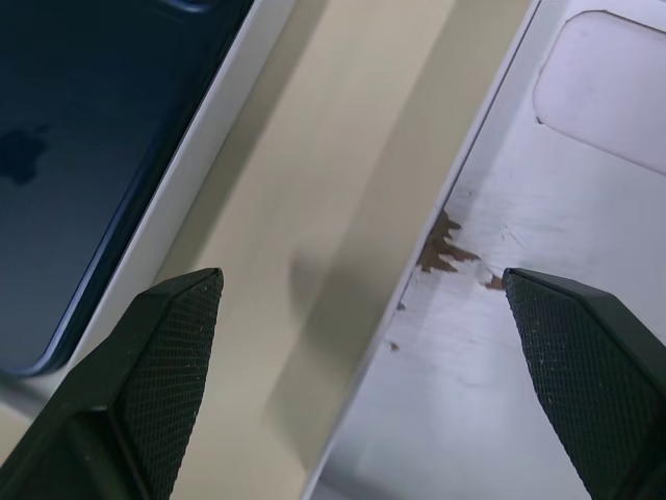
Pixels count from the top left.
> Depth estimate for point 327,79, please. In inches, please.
It's 5.2 in away.
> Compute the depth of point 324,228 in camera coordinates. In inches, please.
About 4.9 in from the camera.
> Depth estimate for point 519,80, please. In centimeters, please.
Approximately 12.3 cm.
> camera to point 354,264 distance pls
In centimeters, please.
I'd estimate 12.2 cm.
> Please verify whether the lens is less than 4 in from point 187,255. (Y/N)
N
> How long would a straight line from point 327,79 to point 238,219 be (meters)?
Around 0.054 m.
